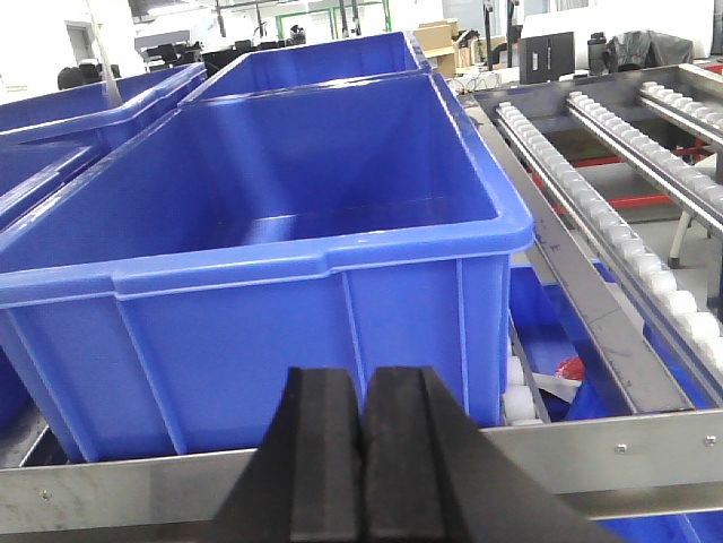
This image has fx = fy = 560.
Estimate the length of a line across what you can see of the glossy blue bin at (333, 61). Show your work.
Actual size: about 34.2 cm
Endpoints: (214, 76), (420, 51)
Size in the image = sqrt((420 - 214)^2 + (76 - 51)^2) = 208 px
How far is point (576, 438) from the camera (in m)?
0.380
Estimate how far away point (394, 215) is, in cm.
74.9
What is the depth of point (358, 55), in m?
1.125
